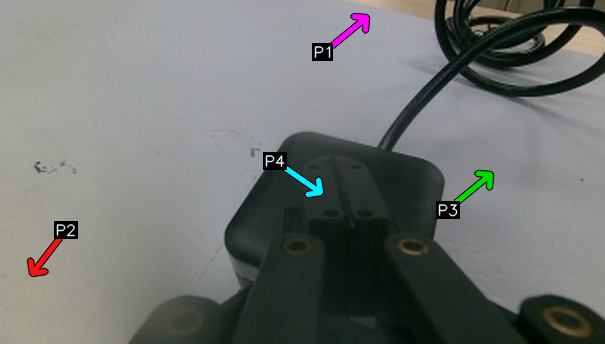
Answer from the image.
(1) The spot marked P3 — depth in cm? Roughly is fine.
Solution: 20 centimetres
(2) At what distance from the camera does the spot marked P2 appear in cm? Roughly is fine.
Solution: 17 centimetres
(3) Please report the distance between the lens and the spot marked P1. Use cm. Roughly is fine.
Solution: 33 centimetres
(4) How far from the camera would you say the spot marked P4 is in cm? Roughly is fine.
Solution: 9 centimetres
